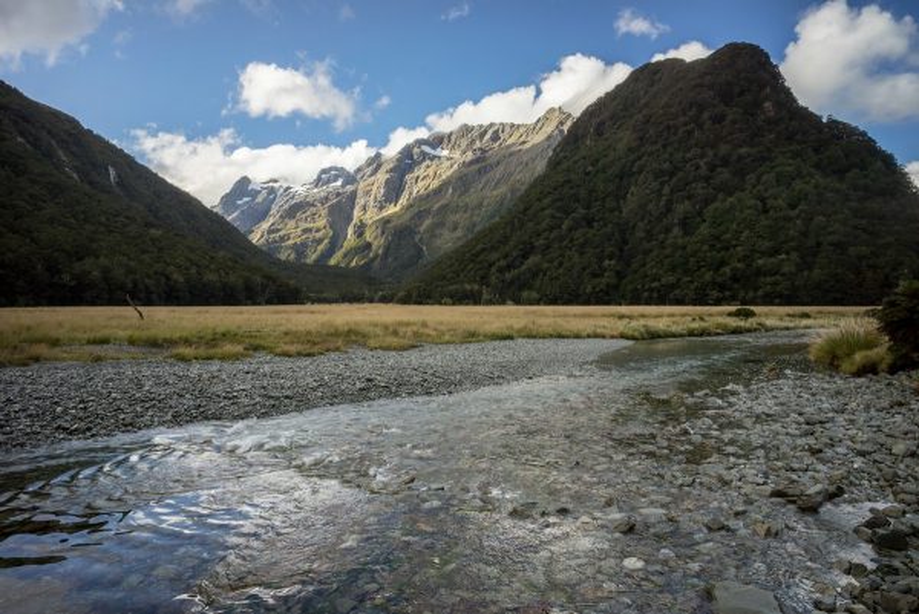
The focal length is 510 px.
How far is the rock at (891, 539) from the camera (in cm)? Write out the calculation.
Edge pixels: (873, 537), (909, 541)
Physical size ≈ 38.2 cm
Size in the image = √((909 - 873)² + (541 - 537)²) = 36 px
Depth = focal length · physical size / size in the image = 510 · 38.2 / 36 = 541.2 cm
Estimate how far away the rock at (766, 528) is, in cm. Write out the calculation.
Edge pixels: (751, 528), (781, 528)
Physical size ≈ 36.0 cm
Size in the image = 781 - 751 = 30 px
Depth = focal length · physical size / size in the image = 510 · 36.0 / 30 = 612.0 cm
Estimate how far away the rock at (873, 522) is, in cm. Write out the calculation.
Edge pixels: (860, 526), (888, 517)
Physical size ≈ 34.1 cm
Size in the image = √((888 - 860)² + (526 - 517)²) = 29 px
Depth = focal length · physical size / size in the image = 510 · 34.1 / 29 = 599.7 cm
